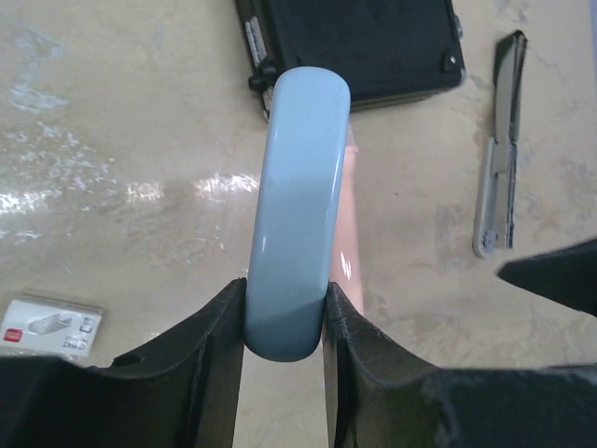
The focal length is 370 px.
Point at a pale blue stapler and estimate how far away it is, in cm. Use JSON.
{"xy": [297, 187], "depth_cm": 12.2}
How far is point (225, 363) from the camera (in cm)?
10.2
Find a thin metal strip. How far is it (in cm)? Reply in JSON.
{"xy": [499, 168], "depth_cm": 44.4}
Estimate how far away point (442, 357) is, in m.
0.426
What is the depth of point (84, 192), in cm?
26.4
